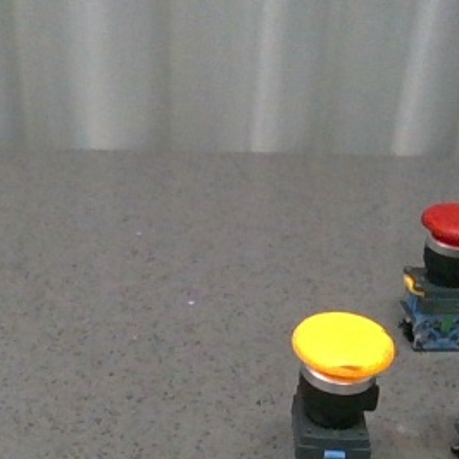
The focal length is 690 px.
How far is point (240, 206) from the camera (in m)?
0.576
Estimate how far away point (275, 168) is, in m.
0.661
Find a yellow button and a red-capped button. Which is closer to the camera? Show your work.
Yellow button: at (347, 347), depth: about 26.3 cm
Red-capped button: at (454, 223), depth: about 36.0 cm
Depths: 26.3 < 36.0
Closer to the camera: yellow button
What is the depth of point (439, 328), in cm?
38.6
